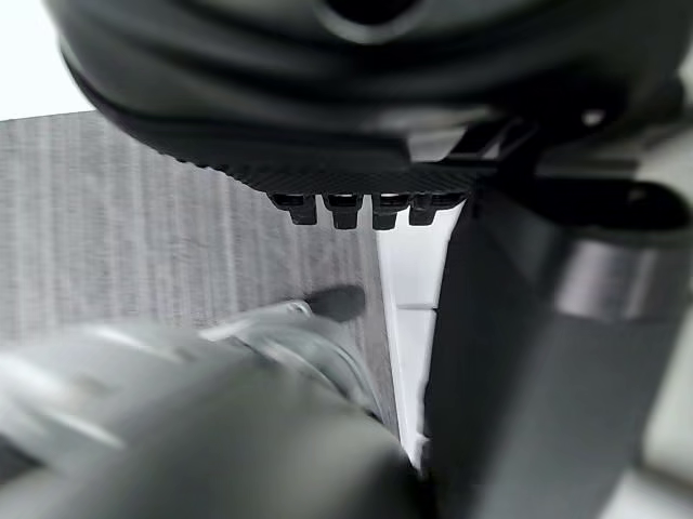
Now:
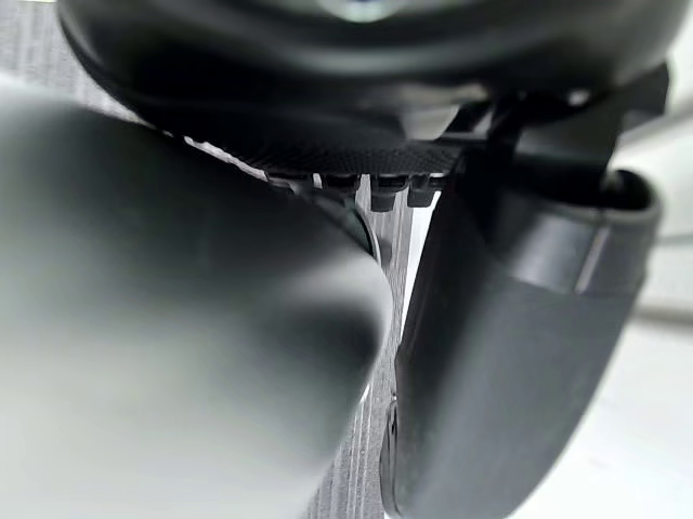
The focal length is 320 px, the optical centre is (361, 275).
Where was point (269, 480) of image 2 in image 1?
out of view
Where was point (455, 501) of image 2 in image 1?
out of view
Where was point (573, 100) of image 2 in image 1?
moved
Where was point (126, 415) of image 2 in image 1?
out of view
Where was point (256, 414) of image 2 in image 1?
out of view
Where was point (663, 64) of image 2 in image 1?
on the gripper
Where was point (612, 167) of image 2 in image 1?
moved
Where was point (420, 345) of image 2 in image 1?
on the gripper
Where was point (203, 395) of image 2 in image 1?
out of view
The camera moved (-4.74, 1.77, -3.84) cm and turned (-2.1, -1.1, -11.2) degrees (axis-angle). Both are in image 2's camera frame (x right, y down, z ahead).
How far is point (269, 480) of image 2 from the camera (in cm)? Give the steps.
In image 1: out of view, so can't triangulate
Depth ≈ 6.8 cm
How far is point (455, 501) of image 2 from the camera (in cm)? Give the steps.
In image 1: out of view, so can't triangulate
Depth ≈ 6.8 cm
